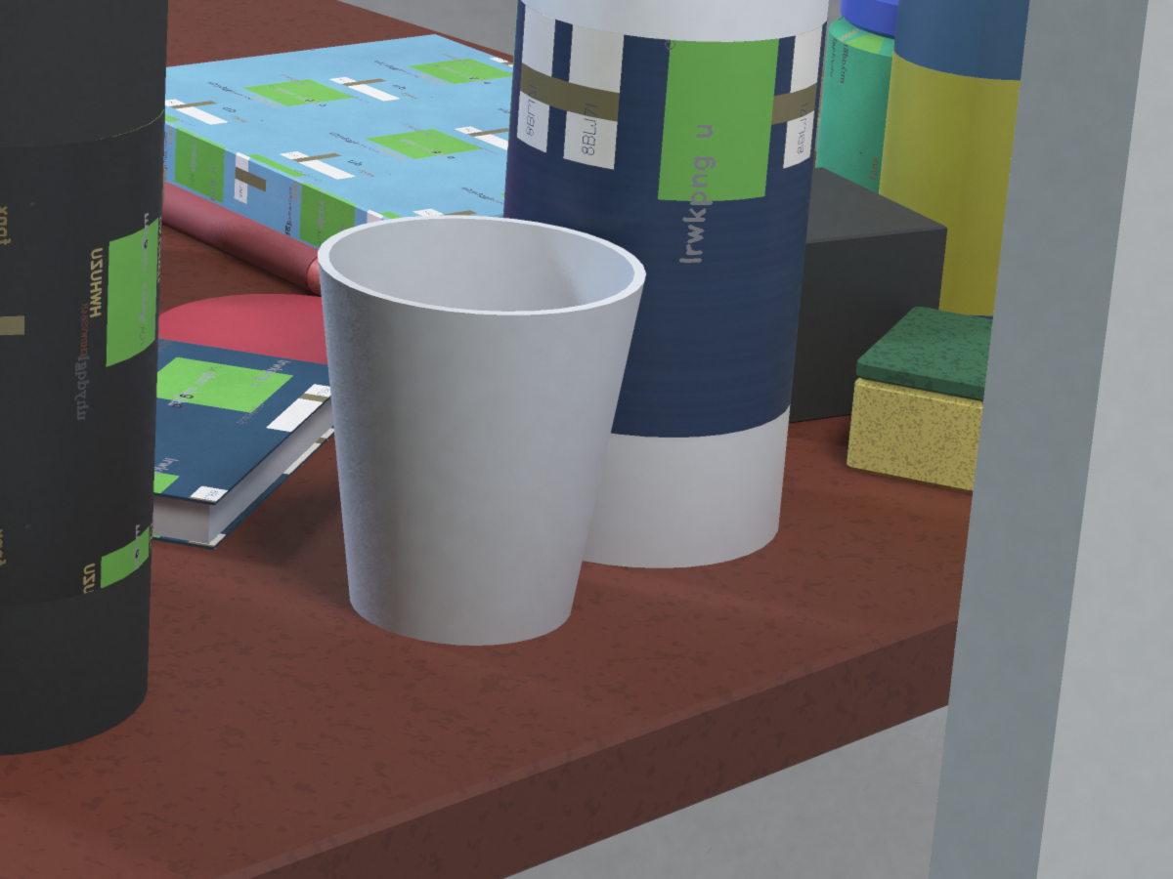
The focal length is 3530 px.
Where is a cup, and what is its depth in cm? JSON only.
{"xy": [471, 415], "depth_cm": 91.8}
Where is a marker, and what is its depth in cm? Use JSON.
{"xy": [241, 237], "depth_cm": 125.0}
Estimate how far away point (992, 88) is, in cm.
118.2
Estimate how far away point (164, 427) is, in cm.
105.1
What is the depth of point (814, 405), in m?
1.138
